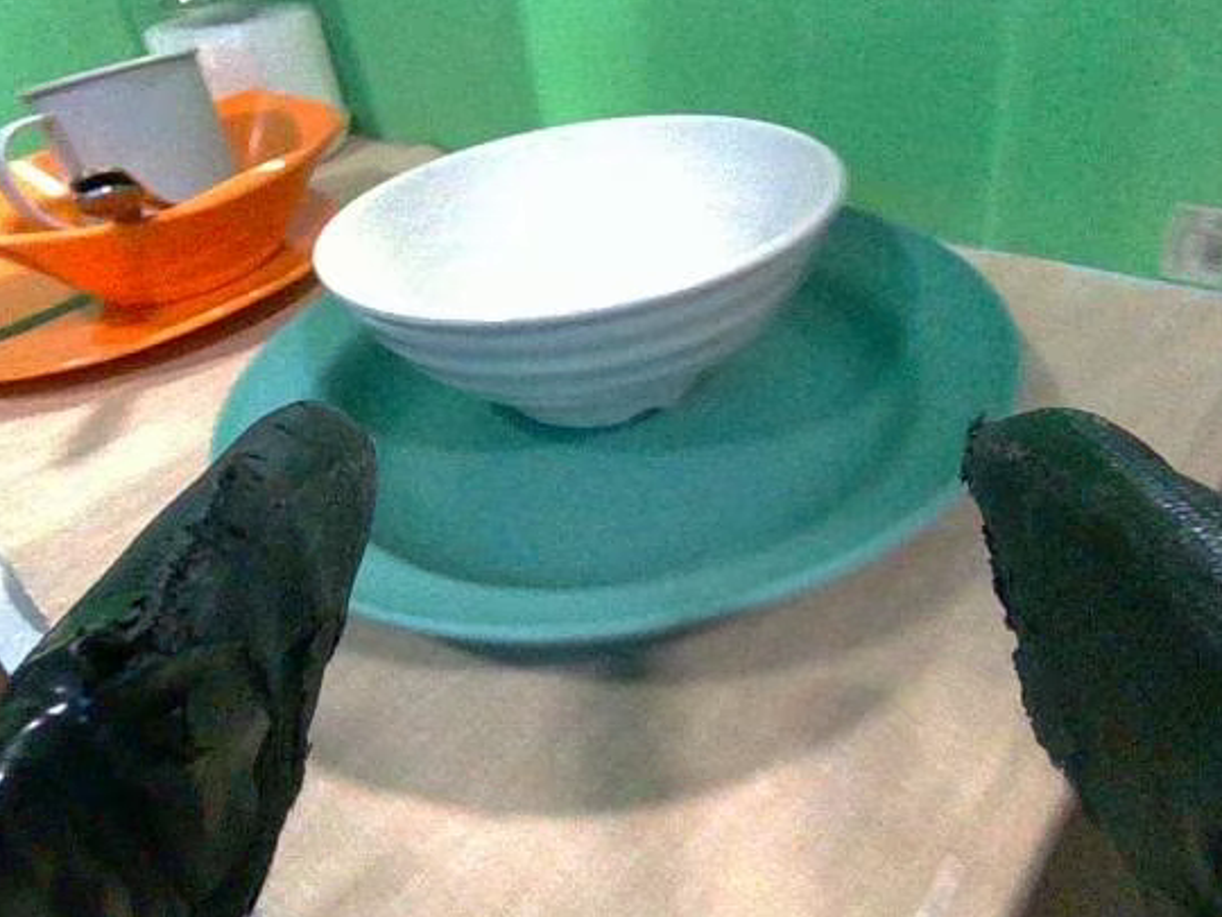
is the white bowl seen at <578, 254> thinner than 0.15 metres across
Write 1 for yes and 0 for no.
1
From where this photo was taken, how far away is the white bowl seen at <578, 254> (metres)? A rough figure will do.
The camera is 0.32 metres from the white bowl seen at <578, 254>.
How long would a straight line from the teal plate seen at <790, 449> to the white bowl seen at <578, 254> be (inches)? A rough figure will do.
Around 5 inches, point to point.
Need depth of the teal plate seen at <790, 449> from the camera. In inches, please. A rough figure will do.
It's roughly 9 inches from the lens.
